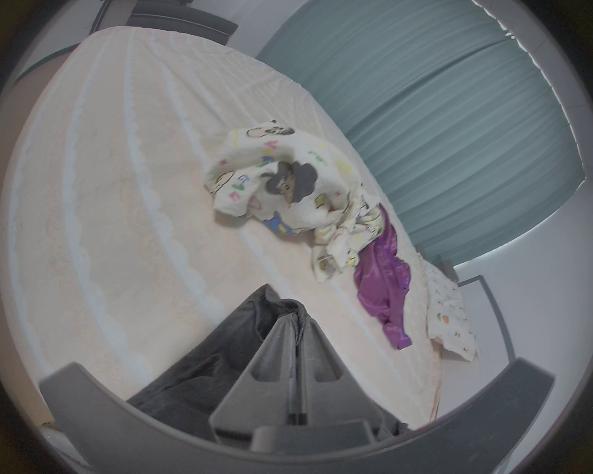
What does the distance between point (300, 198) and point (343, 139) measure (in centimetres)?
101.4

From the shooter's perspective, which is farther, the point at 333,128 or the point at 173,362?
the point at 333,128

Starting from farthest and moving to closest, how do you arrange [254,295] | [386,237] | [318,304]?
[386,237] > [318,304] > [254,295]

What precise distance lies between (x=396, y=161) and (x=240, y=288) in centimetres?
154.9

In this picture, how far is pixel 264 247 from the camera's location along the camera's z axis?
18.4cm

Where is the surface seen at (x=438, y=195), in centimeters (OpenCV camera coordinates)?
(122.2, -35.9, 106.2)

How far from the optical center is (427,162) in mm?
1022

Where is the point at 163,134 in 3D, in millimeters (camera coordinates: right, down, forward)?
(-164, -127, 140)

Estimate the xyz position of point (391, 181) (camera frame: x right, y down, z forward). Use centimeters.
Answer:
(85.7, -49.4, 126.0)

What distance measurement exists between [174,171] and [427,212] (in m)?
1.670

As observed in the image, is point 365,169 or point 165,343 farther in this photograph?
point 365,169

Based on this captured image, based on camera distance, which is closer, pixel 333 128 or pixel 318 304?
pixel 318 304

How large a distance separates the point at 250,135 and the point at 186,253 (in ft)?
0.416

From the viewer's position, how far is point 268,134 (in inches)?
5.45

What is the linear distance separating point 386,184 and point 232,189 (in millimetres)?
1519

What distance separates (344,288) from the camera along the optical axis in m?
0.253

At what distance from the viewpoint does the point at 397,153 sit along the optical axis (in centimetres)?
113.4

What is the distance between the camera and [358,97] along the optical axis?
3.559 feet

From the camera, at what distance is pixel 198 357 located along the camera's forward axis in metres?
0.091

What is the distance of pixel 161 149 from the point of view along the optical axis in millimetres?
135

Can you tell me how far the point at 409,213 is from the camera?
1269mm

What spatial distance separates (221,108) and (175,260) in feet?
0.928

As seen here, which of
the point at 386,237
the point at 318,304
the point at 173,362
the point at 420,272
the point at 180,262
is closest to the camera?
the point at 173,362
